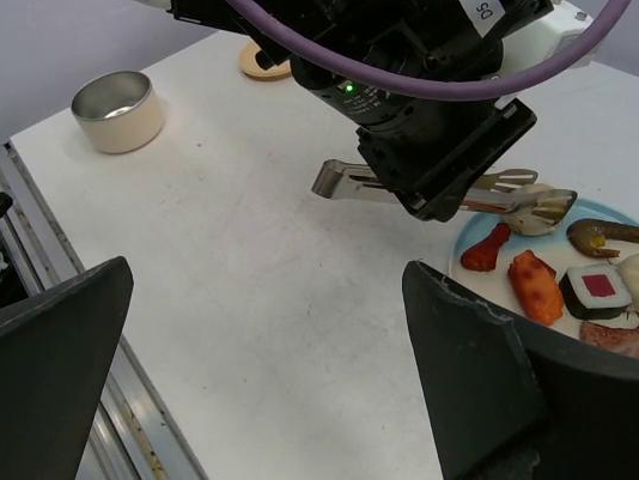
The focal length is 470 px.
- the sushi roll at (594, 290) L/R: right
- the plate at (552, 248) side relative to gripper (left/right): right
- fingertips → the food at (533, 278) (cm): 35.0
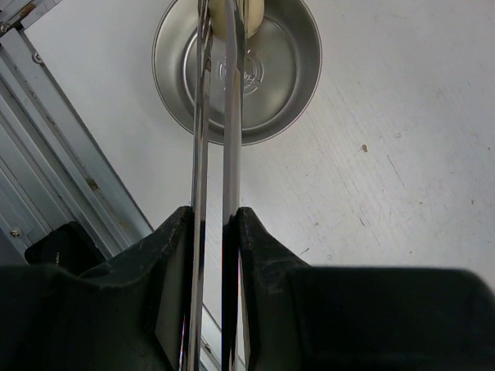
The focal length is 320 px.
- fingertips → the food at (219, 15) (cm): 9.4
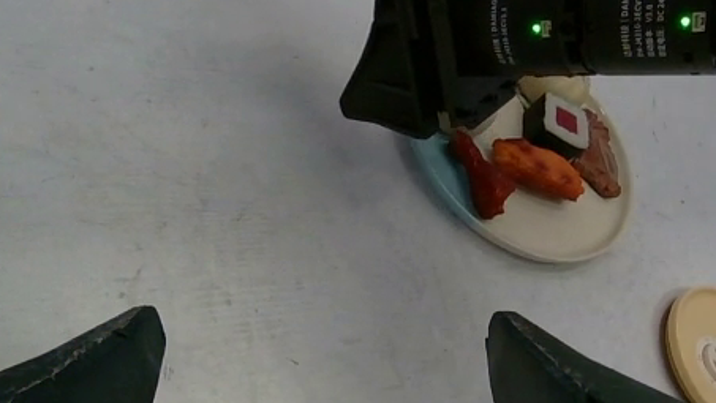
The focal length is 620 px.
- fingertips → the plate at (547, 231) (cm): 34.2
